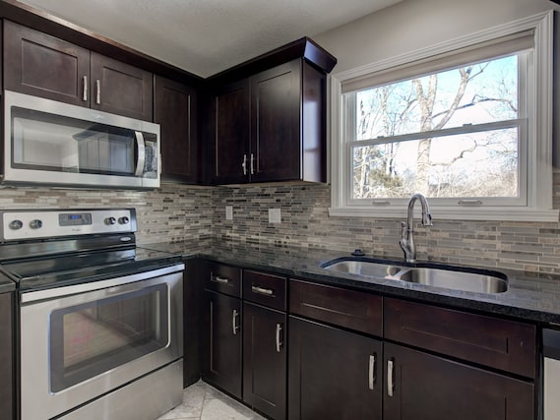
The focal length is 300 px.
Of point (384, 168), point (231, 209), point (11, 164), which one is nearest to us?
point (11, 164)

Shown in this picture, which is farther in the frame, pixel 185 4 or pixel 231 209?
pixel 231 209

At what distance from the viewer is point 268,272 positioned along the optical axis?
170 cm

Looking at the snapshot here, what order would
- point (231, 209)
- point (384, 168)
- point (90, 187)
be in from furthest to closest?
point (231, 209), point (384, 168), point (90, 187)

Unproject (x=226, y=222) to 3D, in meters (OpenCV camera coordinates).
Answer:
(-0.50, 0.12, 2.80)

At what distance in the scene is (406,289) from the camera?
124cm

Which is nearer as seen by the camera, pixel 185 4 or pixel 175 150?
pixel 185 4

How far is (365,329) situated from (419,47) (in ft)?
5.34

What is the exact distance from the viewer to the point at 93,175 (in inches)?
65.3

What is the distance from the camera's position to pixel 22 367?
124cm

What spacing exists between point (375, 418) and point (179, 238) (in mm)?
1918

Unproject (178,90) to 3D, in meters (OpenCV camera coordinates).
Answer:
(-0.76, -0.89, 2.23)

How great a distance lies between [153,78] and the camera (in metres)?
2.05

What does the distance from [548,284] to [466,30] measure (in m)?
1.35

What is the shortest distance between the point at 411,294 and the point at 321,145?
120 centimetres

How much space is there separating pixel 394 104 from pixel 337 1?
719 millimetres

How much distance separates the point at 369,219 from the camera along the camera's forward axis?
2.02m

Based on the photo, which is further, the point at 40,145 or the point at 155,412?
the point at 155,412

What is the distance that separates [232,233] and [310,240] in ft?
2.69

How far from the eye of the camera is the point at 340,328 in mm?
1443

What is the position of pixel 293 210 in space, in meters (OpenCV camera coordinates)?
(0.10, 0.00, 2.35)

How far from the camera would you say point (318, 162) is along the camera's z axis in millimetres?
2071

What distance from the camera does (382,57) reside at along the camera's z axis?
1.97m
